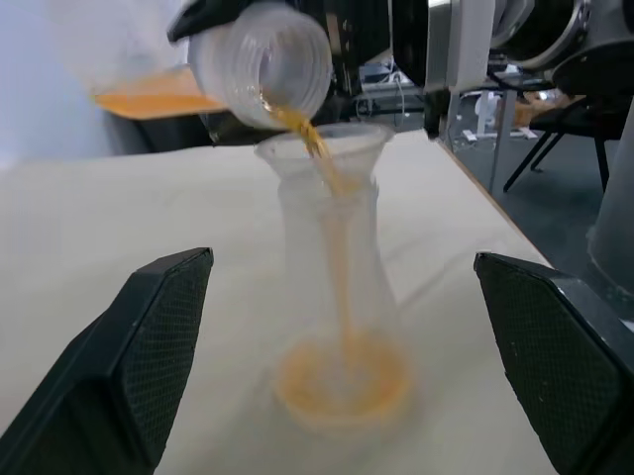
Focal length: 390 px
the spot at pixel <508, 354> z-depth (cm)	8.6
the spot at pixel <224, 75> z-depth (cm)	15.9
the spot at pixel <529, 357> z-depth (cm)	7.7
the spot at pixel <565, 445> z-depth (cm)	6.7
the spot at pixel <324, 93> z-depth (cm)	16.5
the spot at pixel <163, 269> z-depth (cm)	7.7
